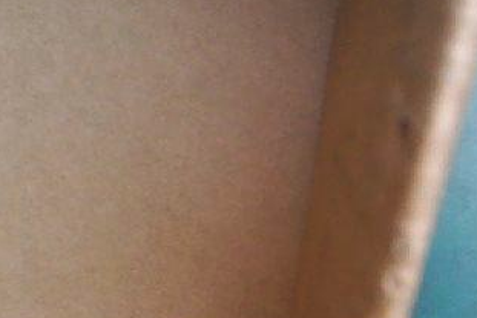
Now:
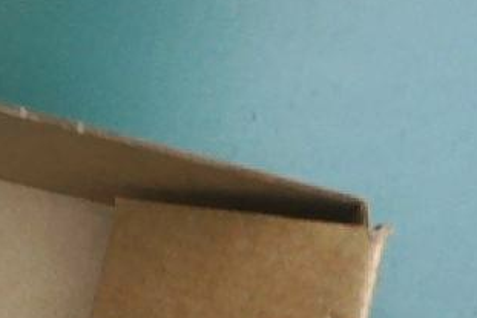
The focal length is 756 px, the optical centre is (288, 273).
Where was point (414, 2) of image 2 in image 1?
out of view
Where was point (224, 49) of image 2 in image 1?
out of view
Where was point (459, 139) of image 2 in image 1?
out of view
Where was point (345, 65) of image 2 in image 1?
out of view
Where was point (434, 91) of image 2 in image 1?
out of view
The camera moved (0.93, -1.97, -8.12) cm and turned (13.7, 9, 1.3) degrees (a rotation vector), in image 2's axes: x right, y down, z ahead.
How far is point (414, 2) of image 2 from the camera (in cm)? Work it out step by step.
Match in image 1: out of view, so can't triangulate
Depth ~ 28.2 cm
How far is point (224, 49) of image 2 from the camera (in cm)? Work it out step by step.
Match in image 1: out of view, so can't triangulate
Depth ~ 27.7 cm
